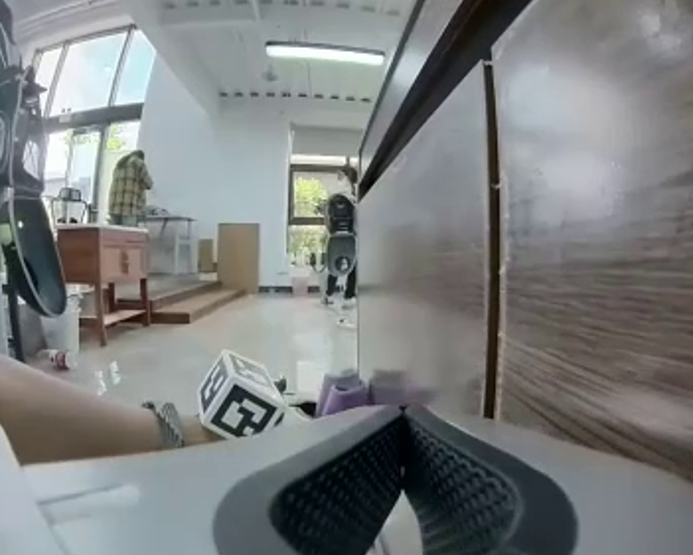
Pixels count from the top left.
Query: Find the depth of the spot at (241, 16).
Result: Roughly 2.17 meters.
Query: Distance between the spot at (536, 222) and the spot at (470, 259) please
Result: Roughly 0.04 meters.
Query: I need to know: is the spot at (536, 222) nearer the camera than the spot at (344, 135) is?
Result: Yes.
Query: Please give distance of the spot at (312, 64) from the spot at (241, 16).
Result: Roughly 1.25 meters.
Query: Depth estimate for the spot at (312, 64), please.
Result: Roughly 3.24 meters.
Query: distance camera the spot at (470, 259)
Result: Roughly 0.11 meters.
